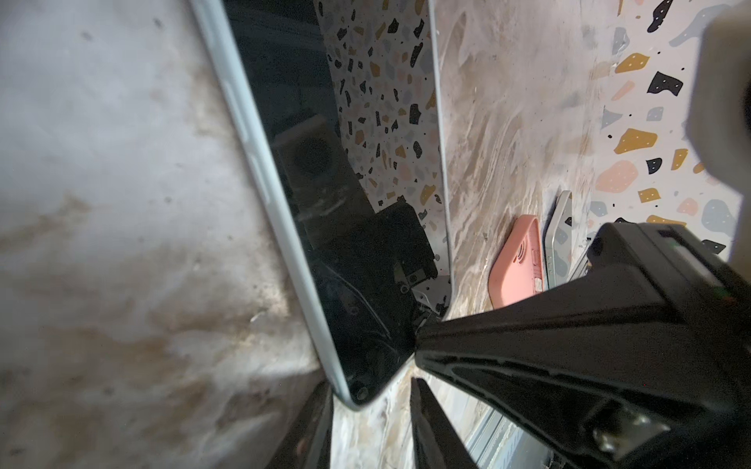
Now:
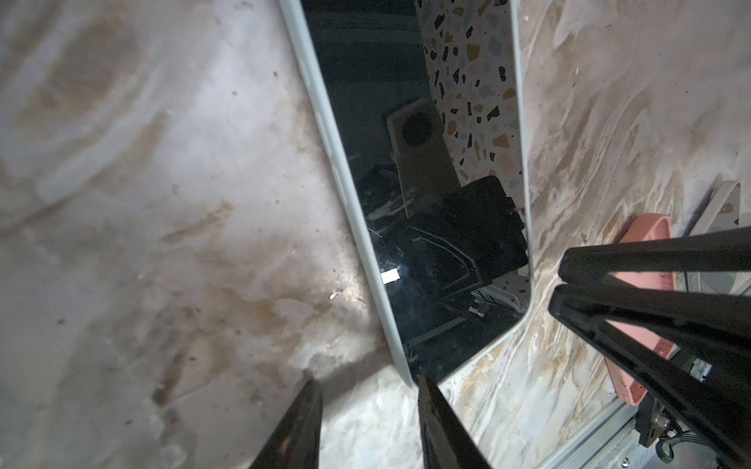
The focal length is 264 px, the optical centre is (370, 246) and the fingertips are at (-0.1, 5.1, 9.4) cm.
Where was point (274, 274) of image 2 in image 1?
[168, 300]
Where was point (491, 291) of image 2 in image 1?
[415, 295]
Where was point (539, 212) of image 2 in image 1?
[453, 214]
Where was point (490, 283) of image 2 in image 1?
[411, 291]
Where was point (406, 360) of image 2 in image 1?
[345, 378]
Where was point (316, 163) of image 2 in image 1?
[225, 151]
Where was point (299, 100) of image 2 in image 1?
[197, 65]
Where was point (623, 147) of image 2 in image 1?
[507, 160]
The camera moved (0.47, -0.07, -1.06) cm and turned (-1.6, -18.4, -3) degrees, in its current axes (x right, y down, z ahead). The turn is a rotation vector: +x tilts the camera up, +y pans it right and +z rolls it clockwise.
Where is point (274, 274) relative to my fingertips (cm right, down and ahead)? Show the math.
Same point in image 1: (168, 300)
Lens distortion: small
Corrected for the turn = (168, 300) rotated by (1.6, 18.4, 3) degrees = (278, 277)
Shift in x = 278 - 274 = 4 px, too small to triangulate
Depth by eye ~ 8.2 cm
Right of the camera = (x - centre x) * depth / focal length = (274 - 370) * 8.2 / 264 = -3.0 cm
Down from the camera = (y - centre y) * depth / focal length = (274 - 246) * 8.2 / 264 = 0.9 cm
Offset = (right, down, depth) - fingertips = (-3.0, 0.9, 8.2) - (-0.1, 5.1, 9.4) = (-2.9, -4.2, -1.2) cm
Is that point where the fingertips would close? no
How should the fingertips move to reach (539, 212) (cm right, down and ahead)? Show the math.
Same point in image 1: (453, 214)
Lens distortion: small
Corrected for the turn = (453, 214) rotated by (1.6, 18.4, 3) degrees = (564, 208)
Shift in x = 564 - 539 = 25 px
Pixels from centre = 564 - 370 = 194 px
Depth = (focal length * move right - pixels from centre * move ahead) / shift = (264 * 0.47 - 194 * (-1.06)) / 25 = (124.08 - (-205.64)) / 25 = 329.72 / 25 = 13.2 cm
Right of the camera = (x - centre x) * depth / focal length = (539 - 370) * 13.2 / 264 = 8.4 cm
Down from the camera = (y - centre y) * depth / focal length = (212 - 246) * 13.2 / 264 = -1.7 cm
Offset = (right, down, depth) - fingertips = (8.4, -1.7, 13.2) - (-0.1, 5.1, 9.4) = (8.5, -6.8, 3.8) cm
Is that point where the fingertips would close? no
